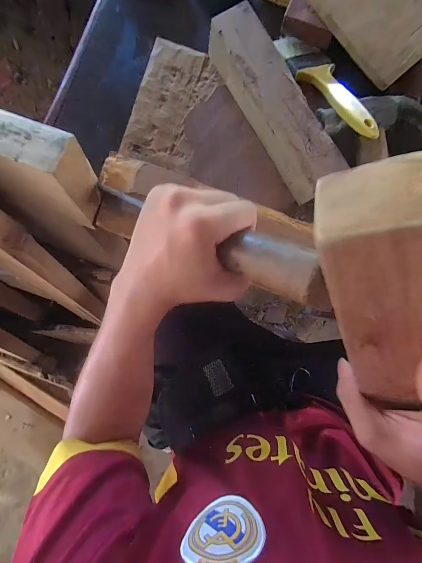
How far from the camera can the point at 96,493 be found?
23.5 centimetres

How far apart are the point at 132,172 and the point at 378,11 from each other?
0.30 meters

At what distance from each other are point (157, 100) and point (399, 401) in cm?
35.5

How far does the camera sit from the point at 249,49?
0.26 metres

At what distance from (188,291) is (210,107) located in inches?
8.71

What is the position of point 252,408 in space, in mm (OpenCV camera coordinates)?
(57, 173, 388)

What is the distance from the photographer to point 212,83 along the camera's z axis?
0.30m

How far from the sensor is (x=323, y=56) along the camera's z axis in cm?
31.2

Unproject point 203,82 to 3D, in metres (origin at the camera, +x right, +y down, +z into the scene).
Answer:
(-0.007, -0.216, 0.305)

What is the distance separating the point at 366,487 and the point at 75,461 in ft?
0.92

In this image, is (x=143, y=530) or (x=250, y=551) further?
(x=143, y=530)

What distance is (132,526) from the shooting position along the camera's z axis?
8.61 inches

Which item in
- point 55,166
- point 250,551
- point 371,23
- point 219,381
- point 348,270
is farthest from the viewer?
point 219,381

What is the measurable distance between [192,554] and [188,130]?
357 mm

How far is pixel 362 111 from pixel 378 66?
0.231 feet

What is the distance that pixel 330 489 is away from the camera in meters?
0.27

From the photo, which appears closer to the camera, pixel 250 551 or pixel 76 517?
pixel 250 551

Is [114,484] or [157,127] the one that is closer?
[114,484]

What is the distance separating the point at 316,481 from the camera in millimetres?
281

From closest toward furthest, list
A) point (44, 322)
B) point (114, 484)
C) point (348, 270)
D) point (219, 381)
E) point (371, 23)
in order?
point (348, 270) < point (114, 484) < point (371, 23) < point (219, 381) < point (44, 322)

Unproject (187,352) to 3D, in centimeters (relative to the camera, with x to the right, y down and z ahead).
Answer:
(-3.6, 11.1, 44.2)

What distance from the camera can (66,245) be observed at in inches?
16.17

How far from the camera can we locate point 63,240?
40.3 cm
